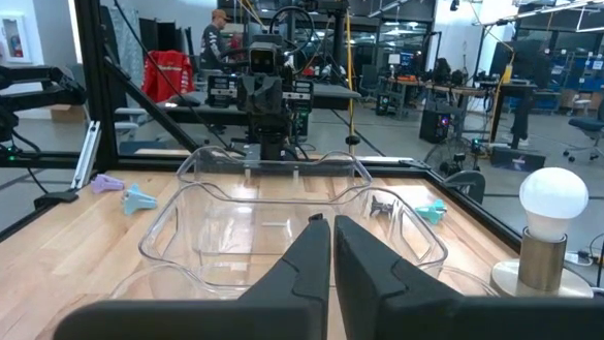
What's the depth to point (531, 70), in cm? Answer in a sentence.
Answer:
Measured from the camera, point (531, 70) is 346.2 centimetres away.
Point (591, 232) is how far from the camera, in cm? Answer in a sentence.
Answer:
Point (591, 232) sits 226.9 centimetres from the camera.
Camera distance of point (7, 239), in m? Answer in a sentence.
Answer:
From where the picture was taken, point (7, 239) is about 0.455 metres away.
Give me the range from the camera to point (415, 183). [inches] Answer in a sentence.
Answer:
Along the camera's viewing axis, point (415, 183) is 29.5 inches out.
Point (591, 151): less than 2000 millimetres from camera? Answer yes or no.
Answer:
No.
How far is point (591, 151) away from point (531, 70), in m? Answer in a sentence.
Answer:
The direct distance between point (591, 151) and point (531, 70) works out to 1.150 metres.
